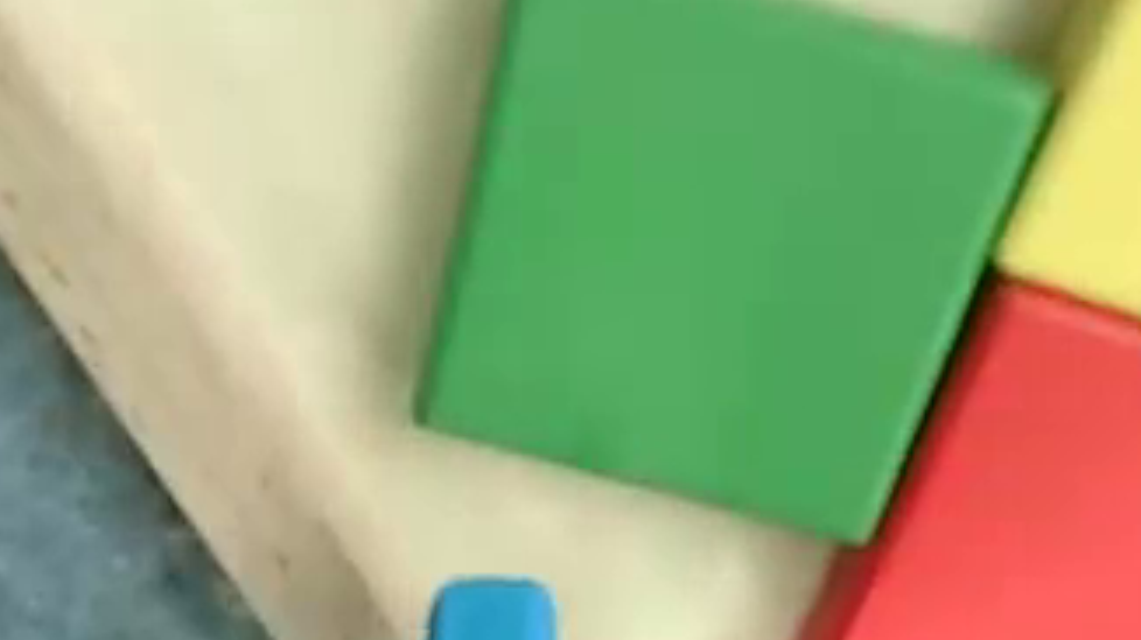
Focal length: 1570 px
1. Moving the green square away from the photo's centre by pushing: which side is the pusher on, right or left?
Left.
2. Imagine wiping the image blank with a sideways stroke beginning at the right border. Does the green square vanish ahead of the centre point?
Yes.
